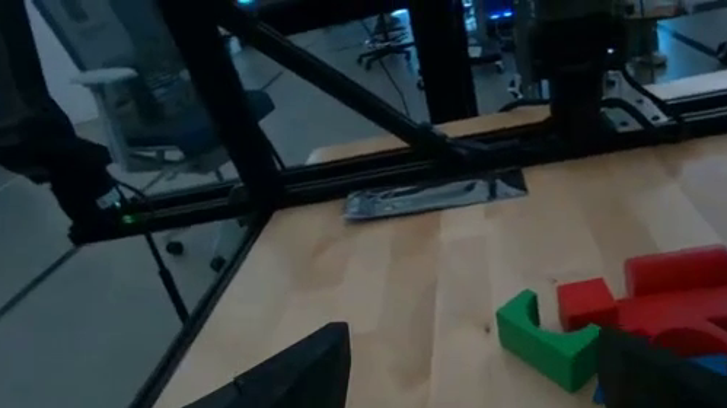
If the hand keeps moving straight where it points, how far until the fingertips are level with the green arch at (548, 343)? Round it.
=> About 0.14 m
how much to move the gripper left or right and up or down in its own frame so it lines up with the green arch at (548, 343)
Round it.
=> Right: 0.06 m and down: 0.08 m
